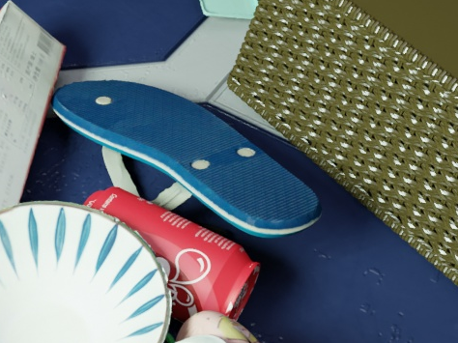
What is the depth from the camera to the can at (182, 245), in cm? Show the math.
Opposite edges: (84, 203), (254, 287)
True size across the view ≈ 15.1 cm
Apparent size = sqrt((254 - 84)^2 + (287 - 203)^2) = 190 px
Focal length ≈ 890 px
Distance = focal length * true size / apparent size = 890 * 15.1 / 190 = 70.7 cm
